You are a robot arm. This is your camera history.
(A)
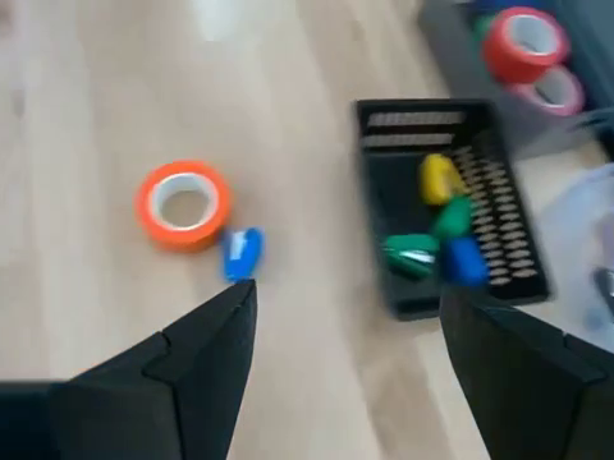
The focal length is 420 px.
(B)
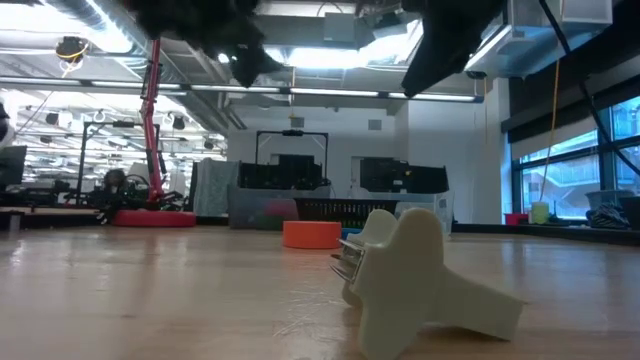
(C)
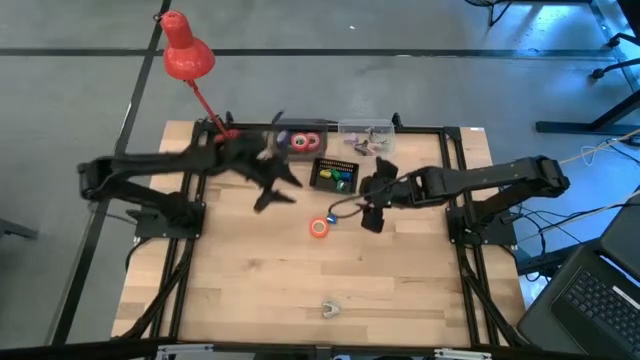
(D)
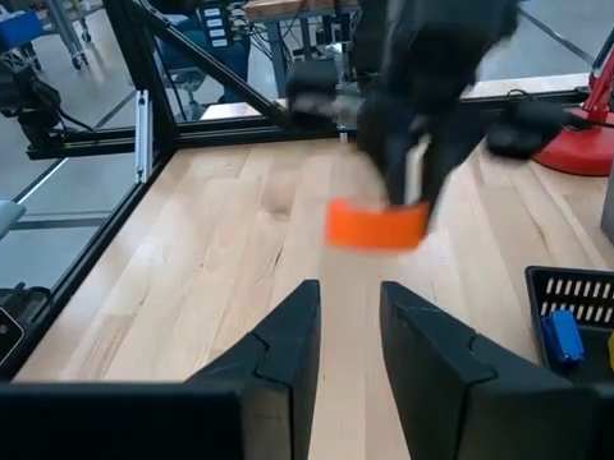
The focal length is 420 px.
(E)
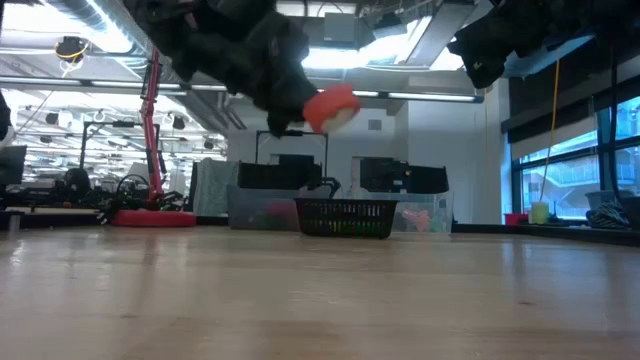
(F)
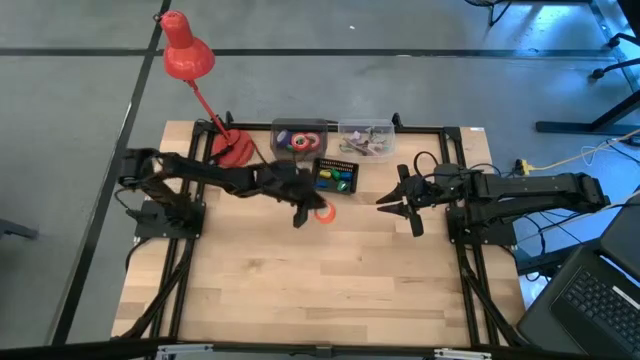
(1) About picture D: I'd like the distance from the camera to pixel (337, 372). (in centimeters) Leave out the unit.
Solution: 34.5
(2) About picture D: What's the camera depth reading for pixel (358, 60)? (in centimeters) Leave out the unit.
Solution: 25.9
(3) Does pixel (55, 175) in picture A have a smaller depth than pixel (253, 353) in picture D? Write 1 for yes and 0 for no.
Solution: 0
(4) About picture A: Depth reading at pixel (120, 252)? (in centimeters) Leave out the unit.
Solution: 28.7
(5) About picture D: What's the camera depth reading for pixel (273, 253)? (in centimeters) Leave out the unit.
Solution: 47.7
